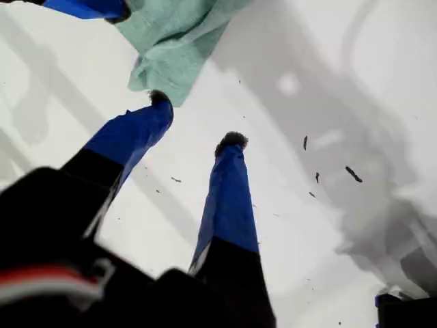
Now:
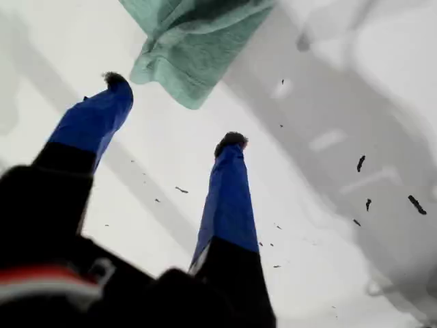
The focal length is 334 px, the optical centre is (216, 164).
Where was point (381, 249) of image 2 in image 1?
[336, 216]
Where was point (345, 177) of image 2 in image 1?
[298, 154]
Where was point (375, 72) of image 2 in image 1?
[305, 66]
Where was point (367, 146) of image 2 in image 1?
[309, 126]
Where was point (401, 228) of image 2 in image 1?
[347, 195]
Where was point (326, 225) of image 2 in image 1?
[291, 200]
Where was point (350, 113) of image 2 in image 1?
[293, 100]
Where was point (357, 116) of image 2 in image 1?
[298, 102]
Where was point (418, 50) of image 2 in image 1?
[330, 48]
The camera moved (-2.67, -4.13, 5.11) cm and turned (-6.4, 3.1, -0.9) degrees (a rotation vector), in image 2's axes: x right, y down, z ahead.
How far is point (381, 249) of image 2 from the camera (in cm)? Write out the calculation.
Match in image 1: (336, 216)
Lens distortion: small
Without the rotation = (336, 216) rotated by (6.4, -3.1, 0.9) degrees = (314, 179)
Shift in y = 179 - 249 = -70 px
Pixels from centre = 179 - 164 = 15 px
Depth = (focal length * move down - pixels from centre * move ahead) / shift = (334 * (-4.13) - 15 * 5.11) / (-70) = (-1379.42 - 76.65) / (-70) = -1456.07 / (-70) = 20.8 cm
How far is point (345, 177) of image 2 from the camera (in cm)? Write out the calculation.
Match in image 1: (298, 154)
Lens distortion: small
Without the rotation = (298, 154) rotated by (6.4, -3.1, 0.9) degrees = (280, 118)
Shift in x = 280 - 345 = -65 px
Pixels from centre = 280 - 216 = 64 px
Depth = (focal length * move right - pixels from centre * move ahead) / shift = (334 * (-2.67) - 64 * 5.11) / (-65) = (-891.78 - 327.04) / (-65) = -1218.82 / (-65) = 18.8 cm
